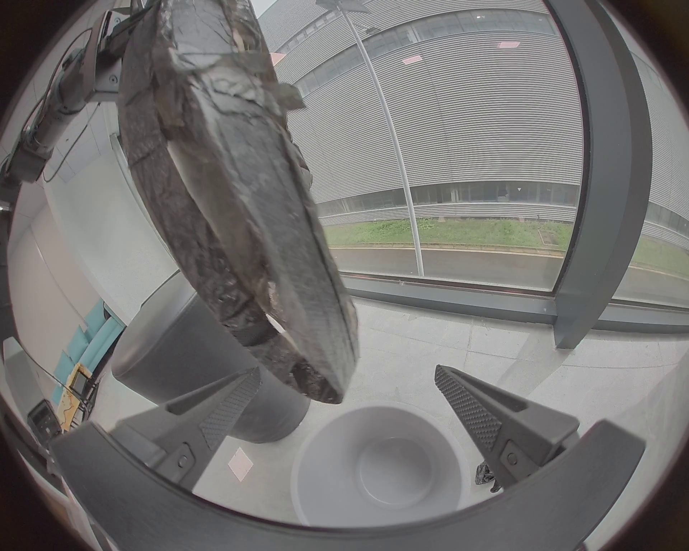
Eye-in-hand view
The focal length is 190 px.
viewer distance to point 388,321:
24.7 inches
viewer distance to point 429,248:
21.8 inches
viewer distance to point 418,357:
19.1 inches
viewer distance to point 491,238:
16.6 inches
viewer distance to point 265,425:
13.4 inches
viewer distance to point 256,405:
12.6 inches
